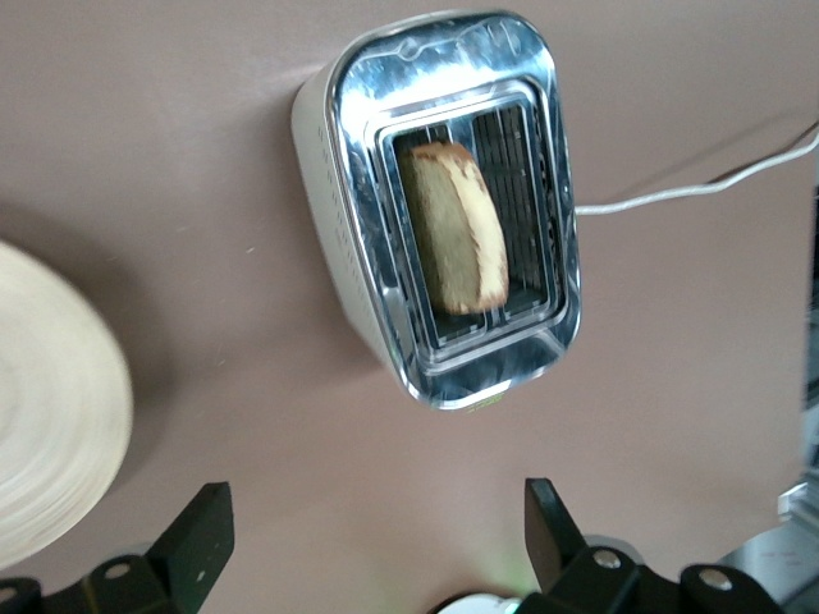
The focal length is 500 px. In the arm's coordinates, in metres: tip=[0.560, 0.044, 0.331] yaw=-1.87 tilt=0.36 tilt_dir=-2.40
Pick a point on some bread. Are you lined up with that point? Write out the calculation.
Bread: pixel (456, 227)
Going straight down, the gripper lands at: (288, 277)
Offset right in the image ~ 0.080 m
Offset up in the image ~ 0.067 m
Image right, in the arm's axes = (cos(yaw), sin(yaw)) = (cos(-1.87), sin(-1.87)) = (-0.295, -0.956)
Image up, in the arm's axes = (-sin(yaw), cos(yaw)) = (0.956, -0.295)
Move = offset right * image right + offset up * image up = 0.080 * (-0.295, -0.956) + 0.067 * (0.956, -0.295) = (0.040, -0.096) m
Target = tip + move = (0.560, 0.044) + (0.040, -0.096) = (0.600, -0.052) m
Distance to move = sqrt(0.040**2 + (-0.096)**2) = 0.104 m
Lined up (within 0.02 m)? 0.104 >= 0.02, so no
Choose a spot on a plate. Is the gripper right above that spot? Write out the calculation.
Plate: pixel (67, 403)
Going straight down, the gripper lands at: (288, 277)
Offset right in the image ~ -0.189 m
Offset up in the image ~ -0.086 m
Image right, in the arm's axes = (cos(yaw), sin(yaw)) = (cos(-1.87), sin(-1.87)) = (-0.295, -0.956)
Image up, in the arm's axes = (-sin(yaw), cos(yaw)) = (0.956, -0.295)
Move = offset right * image right + offset up * image up = -0.189 * (-0.295, -0.956) + (-0.086) * (0.956, -0.295) = (-0.026, 0.206) m
Target = tip + move = (0.560, 0.044) + (-0.026, 0.206) = (0.534, 0.250) m
Distance to move = sqrt((-0.026)**2 + 0.206**2) = 0.208 m
Lined up (within 0.02 m)? 0.208 >= 0.02, so no
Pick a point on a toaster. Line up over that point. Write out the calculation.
Toaster: pixel (465, 77)
Going straight down, the gripper lands at: (288, 277)
Offset right in the image ~ 0.093 m
Offset up in the image ~ 0.150 m
Image right, in the arm's axes = (cos(yaw), sin(yaw)) = (cos(-1.87), sin(-1.87)) = (-0.295, -0.956)
Image up, in the arm's axes = (-sin(yaw), cos(yaw)) = (0.956, -0.295)
Move = offset right * image right + offset up * image up = 0.093 * (-0.295, -0.956) + 0.150 * (0.956, -0.295) = (0.116, -0.133) m
Target = tip + move = (0.560, 0.044) + (0.116, -0.133) = (0.676, -0.089) m
Distance to move = sqrt(0.116**2 + (-0.133)**2) = 0.176 m
Lined up already (within 0.02 m)? 0.176 >= 0.02, so no
